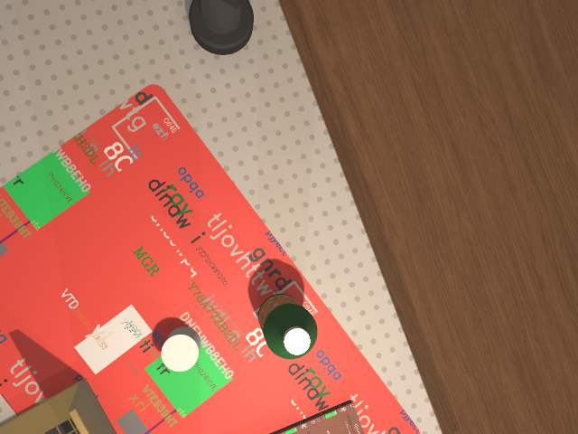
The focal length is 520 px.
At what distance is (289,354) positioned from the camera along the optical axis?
2.067ft

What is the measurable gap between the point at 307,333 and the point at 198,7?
0.480 meters

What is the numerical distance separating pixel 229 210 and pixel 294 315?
21.4 cm

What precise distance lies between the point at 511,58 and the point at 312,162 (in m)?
1.290

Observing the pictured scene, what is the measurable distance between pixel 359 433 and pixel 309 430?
0.076m

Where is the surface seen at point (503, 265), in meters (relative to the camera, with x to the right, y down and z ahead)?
(0.717, 0.161, 1.732)

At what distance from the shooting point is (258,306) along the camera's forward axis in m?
0.773

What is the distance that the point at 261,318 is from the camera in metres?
0.710

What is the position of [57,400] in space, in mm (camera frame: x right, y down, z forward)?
(-323, 255, 723)

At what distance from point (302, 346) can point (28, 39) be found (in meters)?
0.583

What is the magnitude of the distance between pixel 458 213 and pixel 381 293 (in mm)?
1021

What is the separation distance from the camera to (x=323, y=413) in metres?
0.768

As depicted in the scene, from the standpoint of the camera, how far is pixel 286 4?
167.3 cm

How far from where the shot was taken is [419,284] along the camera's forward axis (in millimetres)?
1695

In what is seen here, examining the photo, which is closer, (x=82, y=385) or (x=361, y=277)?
(x=82, y=385)

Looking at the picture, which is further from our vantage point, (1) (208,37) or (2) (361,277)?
(2) (361,277)

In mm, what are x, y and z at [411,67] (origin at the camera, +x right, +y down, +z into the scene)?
(405, -495, 1716)

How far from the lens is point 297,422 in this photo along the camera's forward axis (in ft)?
2.528

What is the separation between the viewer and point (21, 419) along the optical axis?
71.7 cm

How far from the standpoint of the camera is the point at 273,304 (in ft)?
2.286
